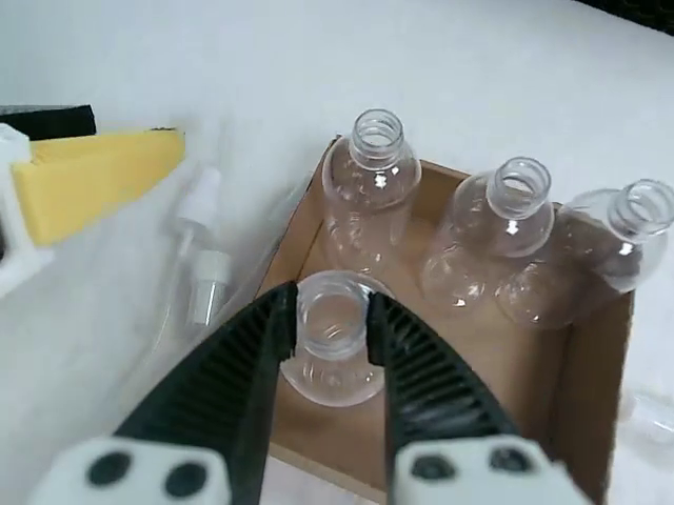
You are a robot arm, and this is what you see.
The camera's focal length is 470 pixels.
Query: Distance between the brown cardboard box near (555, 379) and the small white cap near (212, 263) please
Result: The distance from the brown cardboard box near (555, 379) to the small white cap near (212, 263) is 20.1 cm.
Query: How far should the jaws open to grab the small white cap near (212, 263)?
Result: The true width of the small white cap near (212, 263) is 2.1 cm.
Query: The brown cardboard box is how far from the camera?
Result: The camera's distance to the brown cardboard box comes out to 25.4 cm.
